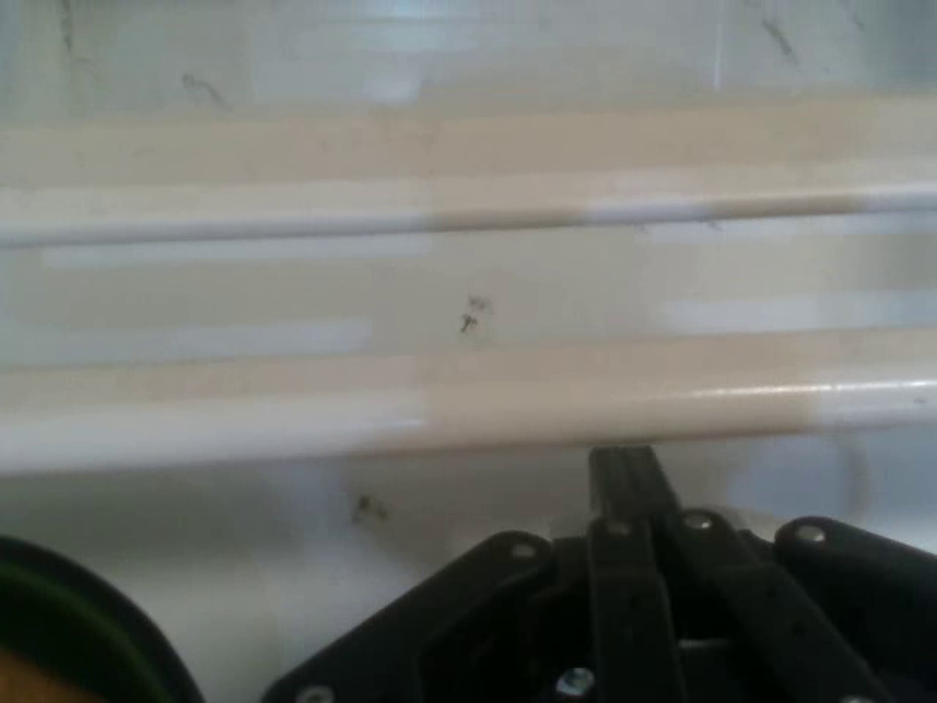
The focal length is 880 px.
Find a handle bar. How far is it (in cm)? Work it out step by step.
Location: (469, 416)
Edge pixels: (466, 355), (470, 447)
Span in pixels = √((470 - 466)² + (447 - 355)²) = 92 px
Actual span ≈ 1.8 cm
Distance = focal length × actual span / span in pixels = 880 × 1.8 / 92 = 17.2 cm
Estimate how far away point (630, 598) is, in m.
0.111
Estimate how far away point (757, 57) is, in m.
0.353
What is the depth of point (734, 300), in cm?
32.0
